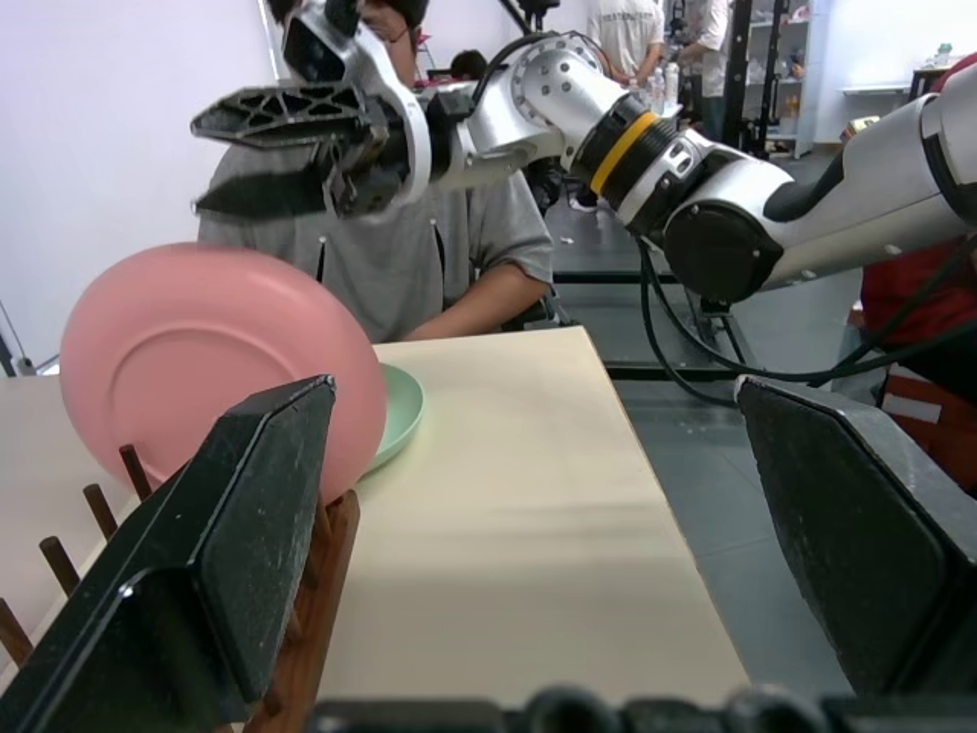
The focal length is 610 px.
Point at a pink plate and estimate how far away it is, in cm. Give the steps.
Location: (188, 329)
Edges: (61, 354), (383, 383)
Span in pixels = √((383 - 61)² + (383 - 354)²) = 323 px
Actual span ≈ 17.8 cm
Depth = focal length · actual span / span in pixels = 610 · 17.8 / 323 = 33.6 cm
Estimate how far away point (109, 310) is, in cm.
31.7
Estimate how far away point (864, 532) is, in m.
0.07
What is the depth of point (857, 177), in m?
0.28
